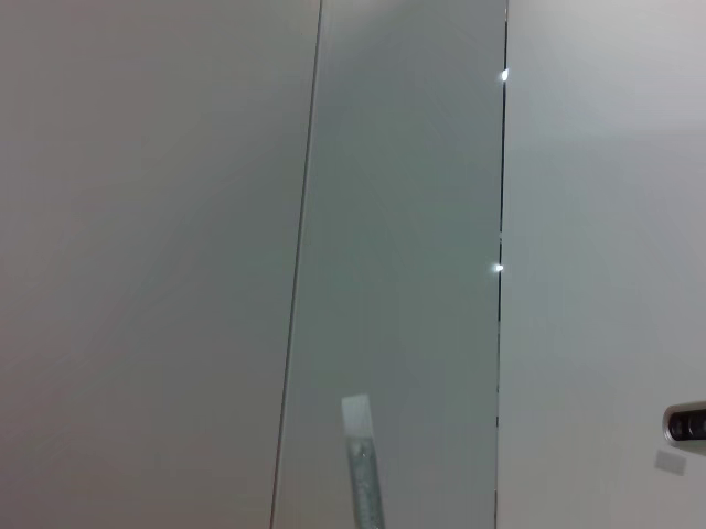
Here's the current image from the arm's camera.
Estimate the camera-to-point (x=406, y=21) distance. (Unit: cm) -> 75.6 centimetres
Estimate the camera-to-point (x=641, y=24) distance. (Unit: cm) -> 87.4 centimetres
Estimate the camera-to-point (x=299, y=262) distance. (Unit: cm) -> 57.7 centimetres
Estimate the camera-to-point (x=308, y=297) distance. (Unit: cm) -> 58.1 centimetres
